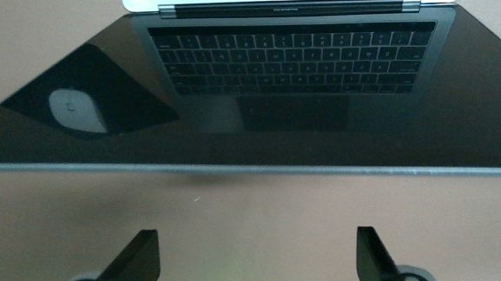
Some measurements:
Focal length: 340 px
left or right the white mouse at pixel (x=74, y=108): left
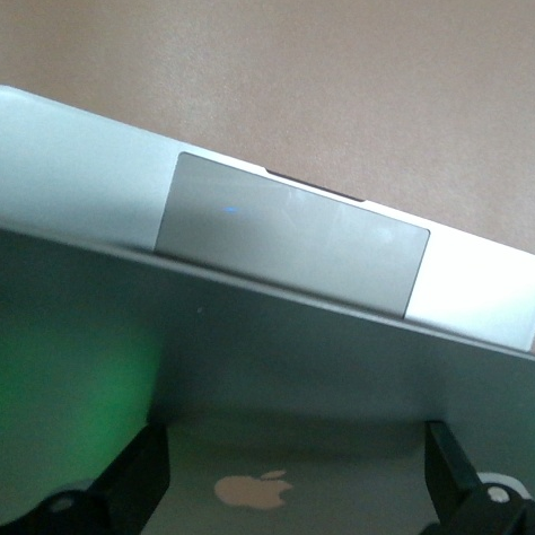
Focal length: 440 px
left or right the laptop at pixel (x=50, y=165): left
